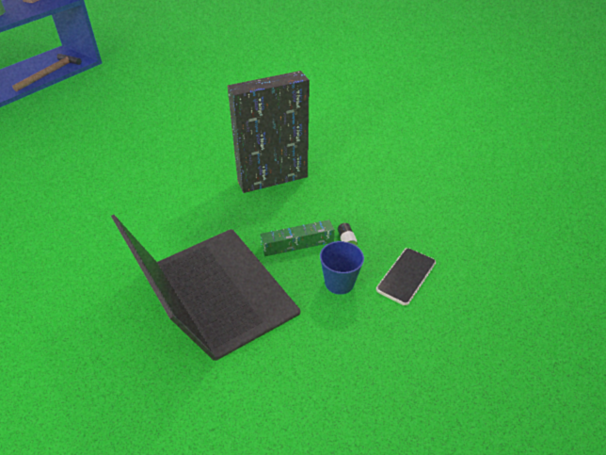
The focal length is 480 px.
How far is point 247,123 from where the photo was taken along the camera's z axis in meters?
1.16

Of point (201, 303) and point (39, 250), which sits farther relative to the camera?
point (39, 250)

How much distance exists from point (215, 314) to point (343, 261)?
0.30 m

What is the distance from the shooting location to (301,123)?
4.015 ft

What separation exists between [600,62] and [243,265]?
1.60 m

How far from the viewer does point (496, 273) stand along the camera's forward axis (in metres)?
1.10

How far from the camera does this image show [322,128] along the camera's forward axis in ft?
5.04

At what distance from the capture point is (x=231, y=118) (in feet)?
3.87

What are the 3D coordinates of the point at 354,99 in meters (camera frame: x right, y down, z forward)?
(0.174, -0.441, 1.670)

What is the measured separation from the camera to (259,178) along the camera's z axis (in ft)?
4.22

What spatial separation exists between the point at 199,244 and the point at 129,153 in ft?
1.61

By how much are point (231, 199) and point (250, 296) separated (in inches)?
13.66

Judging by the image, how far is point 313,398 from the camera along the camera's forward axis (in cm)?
87.7

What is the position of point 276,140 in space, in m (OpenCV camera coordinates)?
(-0.070, -0.222, 1.227)

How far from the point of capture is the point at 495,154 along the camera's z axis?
143.4cm

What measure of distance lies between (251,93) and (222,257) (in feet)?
1.27

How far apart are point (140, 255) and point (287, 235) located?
354 millimetres

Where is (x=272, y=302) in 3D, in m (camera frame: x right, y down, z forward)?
(-0.066, 0.160, 1.017)

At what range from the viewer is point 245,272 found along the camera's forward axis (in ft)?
3.53
